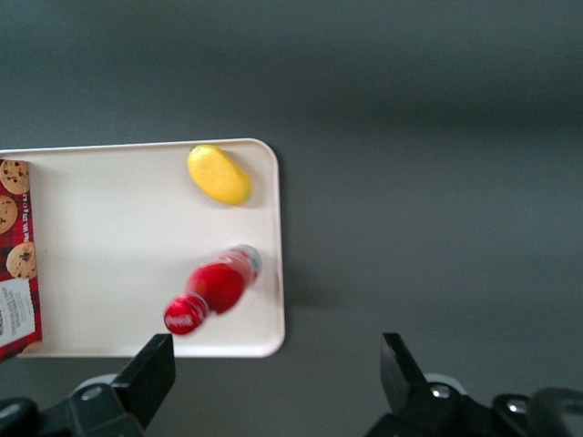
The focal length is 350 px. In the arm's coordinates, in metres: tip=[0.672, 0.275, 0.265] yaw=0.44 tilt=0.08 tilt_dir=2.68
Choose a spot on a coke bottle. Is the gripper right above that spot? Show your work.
Coke bottle: at (215, 288)
Going straight down, the gripper lands at: (300, 247)
Gap right in the image ≈ -0.065 m
Gap up in the image ≈ -0.011 m
Image right, in the arm's axes = (cos(yaw), sin(yaw)) = (cos(0.44), sin(0.44)) = (0.905, 0.426)
Image up, in the arm's axes = (-sin(yaw), cos(yaw)) = (-0.426, 0.905)
Move = gap right × image right + gap up × image up = -0.065 × (0.905, 0.426) + (-0.011) × (-0.426, 0.905) = (-0.054, -0.038) m
New position = tip + move = (0.672, 0.275) + (-0.054, -0.038) = (0.618, 0.237) m
Length of the move = √((-0.054)² + (-0.038)²) = 0.066 m
Lined up (within 0.02 m)? 0.066 ≥ 0.02, so no
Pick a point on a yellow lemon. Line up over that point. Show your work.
Yellow lemon: at (219, 175)
Going straight down, the gripper lands at: (300, 247)
Gap right in the image ≈ -0.086 m
Gap up in the image ≈ 0.088 m
Image right, in the arm's axes = (cos(yaw), sin(yaw)) = (cos(0.44), sin(0.44)) = (0.905, 0.426)
Image up, in the arm's axes = (-sin(yaw), cos(yaw)) = (-0.426, 0.905)
Move = gap right × image right + gap up × image up = -0.086 × (0.905, 0.426) + 0.088 × (-0.426, 0.905) = (-0.115, 0.043) m
New position = tip + move = (0.672, 0.275) + (-0.115, 0.043) = (0.557, 0.318) m
Length of the move = √((-0.115)² + 0.043²) = 0.123 m
Lined up before moving (within 0.02 m)? 0.123 ≥ 0.02, so no
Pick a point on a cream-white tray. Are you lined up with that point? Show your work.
Cream-white tray: at (118, 254)
Going straight down, the gripper lands at: (300, 247)
Gap right in the image ≈ -0.232 m
Gap up in the image ≈ -0.005 m
Image right, in the arm's axes = (cos(yaw), sin(yaw)) = (cos(0.44), sin(0.44)) = (0.905, 0.426)
Image up, in the arm's axes = (-sin(yaw), cos(yaw)) = (-0.426, 0.905)
Move = gap right × image right + gap up × image up = -0.232 × (0.905, 0.426) + (-0.005) × (-0.426, 0.905) = (-0.208, -0.103) m
New position = tip + move = (0.672, 0.275) + (-0.208, -0.103) = (0.464, 0.172) m
Length of the move = √((-0.208)² + (-0.103)²) = 0.232 m
Lined up (within 0.02 m)? 0.232 ≥ 0.02, so no
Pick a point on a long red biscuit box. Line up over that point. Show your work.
Long red biscuit box: at (14, 264)
Going straight down, the gripper lands at: (300, 247)
Gap right in the image ≈ -0.342 m
Gap up in the image ≈ -0.011 m
Image right, in the arm's axes = (cos(yaw), sin(yaw)) = (cos(0.44), sin(0.44)) = (0.905, 0.426)
Image up, in the arm's axes = (-sin(yaw), cos(yaw)) = (-0.426, 0.905)
Move = gap right × image right + gap up × image up = -0.342 × (0.905, 0.426) + (-0.011) × (-0.426, 0.905) = (-0.305, -0.156) m
New position = tip + move = (0.672, 0.275) + (-0.305, -0.156) = (0.367, 0.119) m
Length of the move = √((-0.305)² + (-0.156)²) = 0.343 m
Lined up before moving (within 0.02 m)? 0.343 ≥ 0.02, so no
